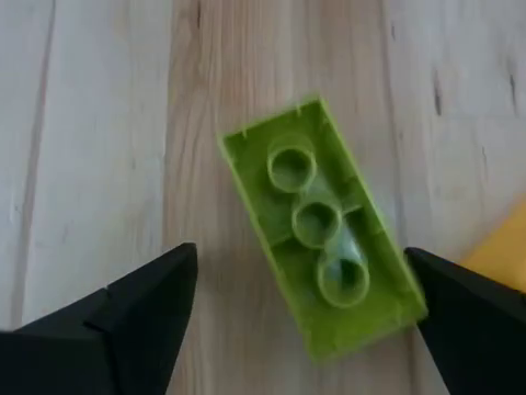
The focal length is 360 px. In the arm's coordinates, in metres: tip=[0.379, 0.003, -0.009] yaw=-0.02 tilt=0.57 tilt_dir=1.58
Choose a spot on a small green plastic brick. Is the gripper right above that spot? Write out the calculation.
Small green plastic brick: at (349, 285)
Where the gripper would land: (303, 261)
Gap right in the picture ≈ 0.010 m
Gap up in the picture ≈ -0.008 m
Picture right, in the arm's axes = (cos(yaw), sin(yaw)) = (cos(-0.02), sin(-0.02)) = (1.000, -0.020)
Picture up, in the arm's axes = (-sin(yaw), cos(yaw)) = (0.020, 1.000)
Move = gap right * picture right + gap up * picture up = 0.010 * (1.000, -0.020) + (-0.008) * (0.020, 1.000) = (0.010, -0.008) m
Target = tip + move = (0.379, 0.003) + (0.010, -0.008) = (0.389, -0.005) m
Distance to move = sqrt(0.010^2 + (-0.008)^2) = 0.013 m
Lined up (within 0.02 m)? 0.013 < 0.02, so yes
